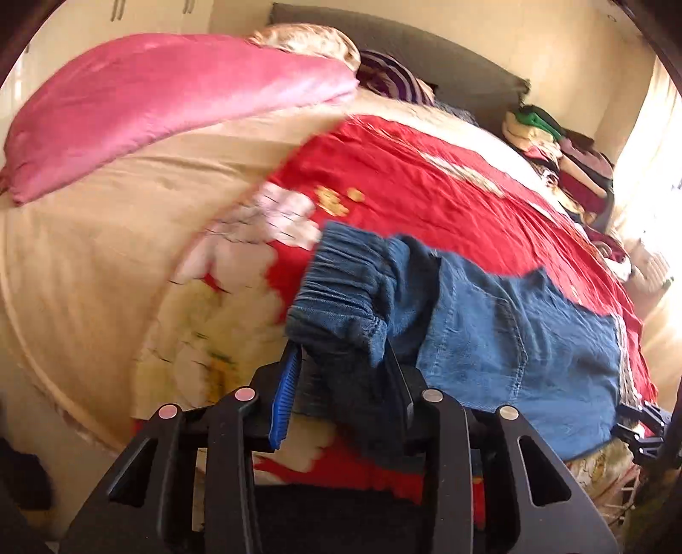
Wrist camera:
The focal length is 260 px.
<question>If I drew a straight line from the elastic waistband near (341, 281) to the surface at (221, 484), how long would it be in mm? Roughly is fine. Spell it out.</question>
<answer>one hundred three millimetres</answer>
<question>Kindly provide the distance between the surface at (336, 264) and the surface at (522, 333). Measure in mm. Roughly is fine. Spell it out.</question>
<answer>one hundred seventy-two millimetres</answer>
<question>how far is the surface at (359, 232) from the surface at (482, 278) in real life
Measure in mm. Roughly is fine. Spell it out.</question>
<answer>one hundred twenty-five millimetres</answer>
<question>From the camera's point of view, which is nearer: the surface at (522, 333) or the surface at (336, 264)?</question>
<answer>the surface at (336, 264)</answer>
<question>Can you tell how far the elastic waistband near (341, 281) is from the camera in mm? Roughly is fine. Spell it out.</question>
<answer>one hundred twenty-nine millimetres</answer>
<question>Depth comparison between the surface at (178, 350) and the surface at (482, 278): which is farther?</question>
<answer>the surface at (482, 278)</answer>
